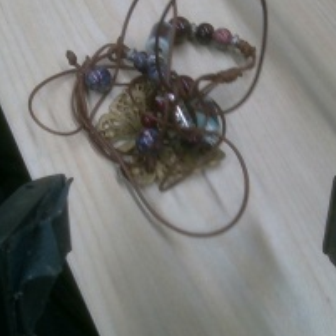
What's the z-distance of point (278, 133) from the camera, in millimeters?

142

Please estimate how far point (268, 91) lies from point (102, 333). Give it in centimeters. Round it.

11

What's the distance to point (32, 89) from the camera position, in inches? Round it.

6

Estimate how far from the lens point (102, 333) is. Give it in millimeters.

116

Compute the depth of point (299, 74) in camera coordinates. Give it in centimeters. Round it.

15

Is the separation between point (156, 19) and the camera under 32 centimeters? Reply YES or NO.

YES

